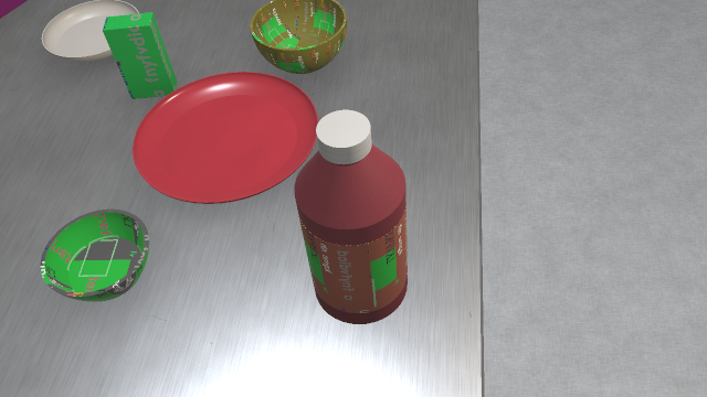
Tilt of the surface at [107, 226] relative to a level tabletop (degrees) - 65°
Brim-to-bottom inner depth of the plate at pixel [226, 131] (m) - 0.011 meters
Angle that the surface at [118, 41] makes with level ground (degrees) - 90°
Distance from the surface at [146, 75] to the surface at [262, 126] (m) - 0.123 meters
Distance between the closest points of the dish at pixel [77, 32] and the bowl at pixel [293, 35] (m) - 0.138 meters
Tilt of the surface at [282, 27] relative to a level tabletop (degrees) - 60°
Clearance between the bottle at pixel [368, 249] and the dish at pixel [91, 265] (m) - 0.120 meters
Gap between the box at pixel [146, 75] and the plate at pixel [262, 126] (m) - 0.012 meters
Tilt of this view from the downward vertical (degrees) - 40°
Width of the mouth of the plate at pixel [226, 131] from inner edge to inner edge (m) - 0.159 meters
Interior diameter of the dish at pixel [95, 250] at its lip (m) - 0.072 meters
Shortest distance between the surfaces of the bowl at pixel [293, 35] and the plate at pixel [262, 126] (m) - 0.009 meters
